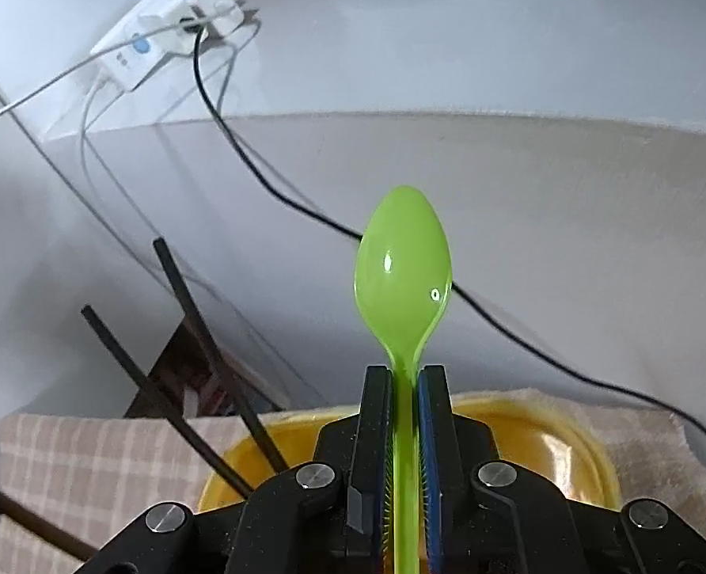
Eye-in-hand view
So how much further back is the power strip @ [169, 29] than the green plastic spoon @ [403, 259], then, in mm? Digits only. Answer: 190
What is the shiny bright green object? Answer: A plastic spoon.
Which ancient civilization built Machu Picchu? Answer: Machu Picchu was built by the Inca.
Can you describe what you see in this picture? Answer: My black gripper is holding a green spoon above a yellow container on a checked cloth, with dark sticks to the left and cables running along a pale wall behind.
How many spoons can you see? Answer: There is one spoon.
